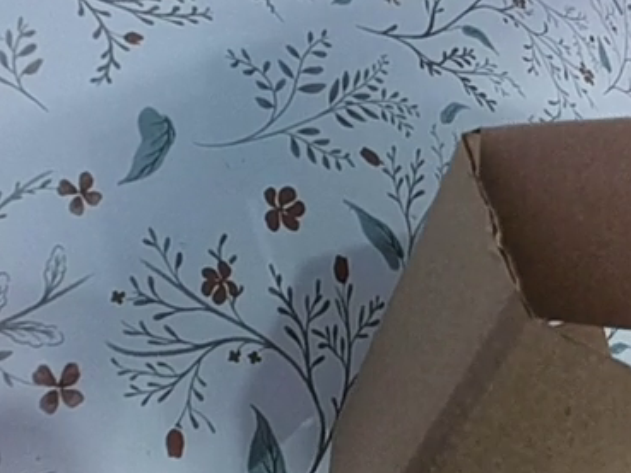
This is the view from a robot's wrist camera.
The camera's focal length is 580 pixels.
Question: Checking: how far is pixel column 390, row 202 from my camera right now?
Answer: Around 22.5 cm.

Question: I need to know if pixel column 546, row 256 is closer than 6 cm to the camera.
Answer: no

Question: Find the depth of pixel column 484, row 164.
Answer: It's 12.0 cm away.

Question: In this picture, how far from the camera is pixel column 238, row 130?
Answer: Approximately 19.5 cm.

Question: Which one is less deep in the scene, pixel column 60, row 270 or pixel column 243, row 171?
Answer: pixel column 60, row 270

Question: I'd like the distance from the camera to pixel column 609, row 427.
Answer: Maybe 7.7 cm.

